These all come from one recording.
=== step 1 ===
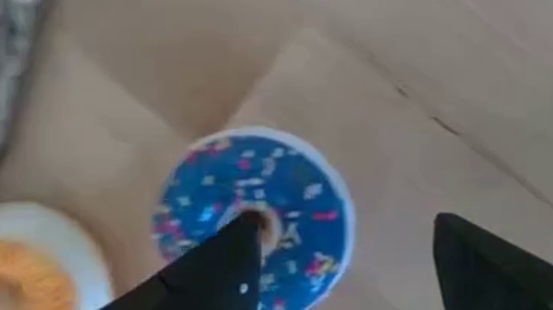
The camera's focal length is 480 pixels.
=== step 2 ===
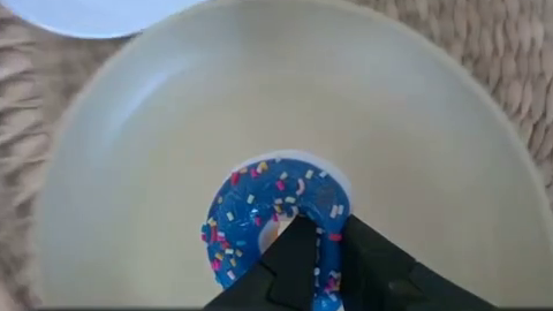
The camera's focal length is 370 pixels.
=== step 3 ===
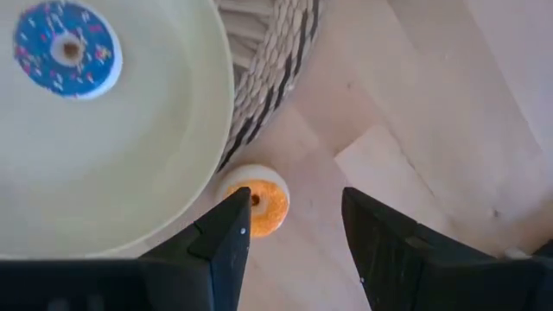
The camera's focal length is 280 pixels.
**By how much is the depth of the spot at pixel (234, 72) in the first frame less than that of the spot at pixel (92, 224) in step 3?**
4.0 centimetres

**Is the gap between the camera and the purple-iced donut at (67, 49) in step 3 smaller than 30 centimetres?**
yes

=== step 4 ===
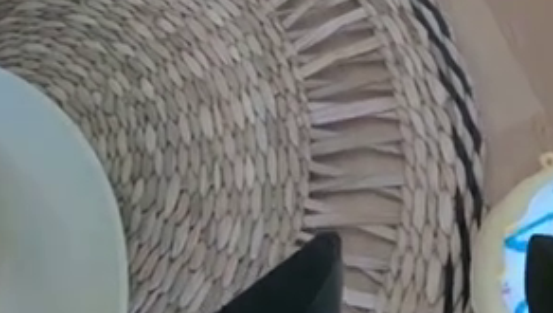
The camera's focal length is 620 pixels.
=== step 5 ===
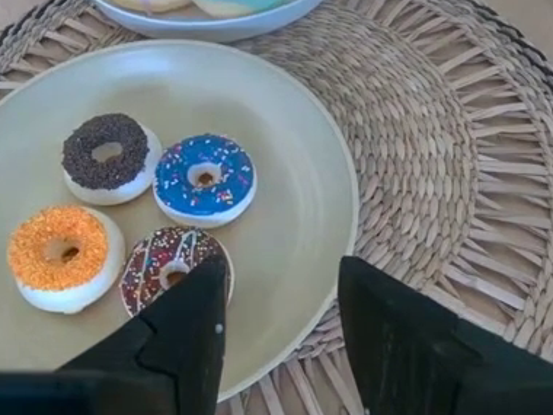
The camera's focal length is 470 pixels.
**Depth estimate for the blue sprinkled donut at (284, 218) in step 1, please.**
11.4 centimetres

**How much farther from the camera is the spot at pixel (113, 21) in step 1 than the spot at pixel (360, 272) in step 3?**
4.8 centimetres

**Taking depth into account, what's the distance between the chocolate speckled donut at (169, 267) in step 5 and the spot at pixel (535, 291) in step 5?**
16.1 centimetres

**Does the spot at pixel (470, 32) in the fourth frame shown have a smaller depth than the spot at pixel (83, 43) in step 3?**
no

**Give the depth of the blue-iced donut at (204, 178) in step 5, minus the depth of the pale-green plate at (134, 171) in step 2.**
4.3 centimetres

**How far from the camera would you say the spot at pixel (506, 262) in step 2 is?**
13.0 centimetres

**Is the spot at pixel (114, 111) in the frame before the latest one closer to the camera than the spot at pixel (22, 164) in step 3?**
no

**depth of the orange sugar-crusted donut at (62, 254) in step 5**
20.1 centimetres

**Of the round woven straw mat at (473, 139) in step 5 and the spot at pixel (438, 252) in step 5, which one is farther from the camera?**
the round woven straw mat at (473, 139) in step 5

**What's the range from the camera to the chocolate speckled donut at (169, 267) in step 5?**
19.7 centimetres

